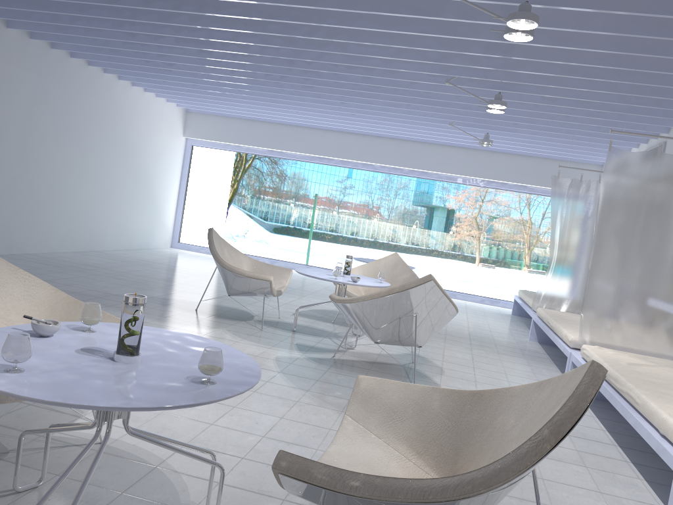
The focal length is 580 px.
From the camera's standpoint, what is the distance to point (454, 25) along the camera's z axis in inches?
167

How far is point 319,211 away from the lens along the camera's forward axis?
11.7m

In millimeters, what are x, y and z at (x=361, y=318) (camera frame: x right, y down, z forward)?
(167, 448, 3951)

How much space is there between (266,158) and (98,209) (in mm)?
4317

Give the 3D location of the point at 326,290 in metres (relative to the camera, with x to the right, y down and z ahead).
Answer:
(-0.14, 0.52, 8.09)

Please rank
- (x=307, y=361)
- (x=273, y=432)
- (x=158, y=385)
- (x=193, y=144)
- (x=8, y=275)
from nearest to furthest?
(x=158, y=385) < (x=8, y=275) < (x=273, y=432) < (x=307, y=361) < (x=193, y=144)

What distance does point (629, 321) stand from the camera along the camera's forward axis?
430cm

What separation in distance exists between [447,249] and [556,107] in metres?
5.35

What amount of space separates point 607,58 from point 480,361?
259 centimetres

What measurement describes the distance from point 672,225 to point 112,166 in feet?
23.5

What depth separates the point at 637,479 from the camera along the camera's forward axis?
283 cm

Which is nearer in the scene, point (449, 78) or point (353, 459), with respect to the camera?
point (353, 459)

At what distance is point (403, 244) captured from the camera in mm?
11400

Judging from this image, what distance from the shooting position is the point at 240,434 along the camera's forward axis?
2608 mm

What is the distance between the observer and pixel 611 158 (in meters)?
4.30

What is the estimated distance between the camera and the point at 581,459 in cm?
298

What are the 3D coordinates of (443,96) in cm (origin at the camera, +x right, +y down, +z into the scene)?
(117, -169, 632)

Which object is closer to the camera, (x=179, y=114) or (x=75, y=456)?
(x=75, y=456)

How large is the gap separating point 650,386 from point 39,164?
678 cm

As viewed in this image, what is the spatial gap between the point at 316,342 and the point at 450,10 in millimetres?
2651

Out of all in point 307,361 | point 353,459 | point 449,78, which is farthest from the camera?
point 449,78

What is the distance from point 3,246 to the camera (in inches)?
263

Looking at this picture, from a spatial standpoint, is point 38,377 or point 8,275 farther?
point 8,275
